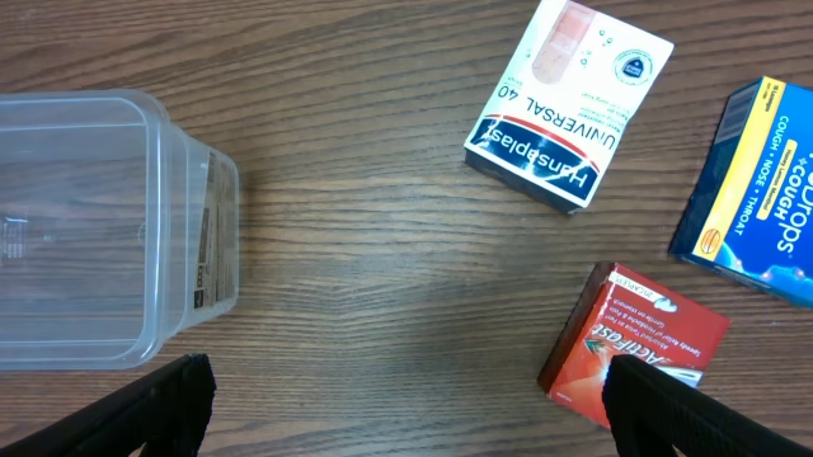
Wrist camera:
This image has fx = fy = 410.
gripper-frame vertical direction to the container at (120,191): down
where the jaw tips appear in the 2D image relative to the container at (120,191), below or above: below
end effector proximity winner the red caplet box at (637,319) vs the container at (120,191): the red caplet box
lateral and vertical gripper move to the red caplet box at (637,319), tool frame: 131 mm to the right, 72 mm down
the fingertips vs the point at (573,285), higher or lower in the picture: lower
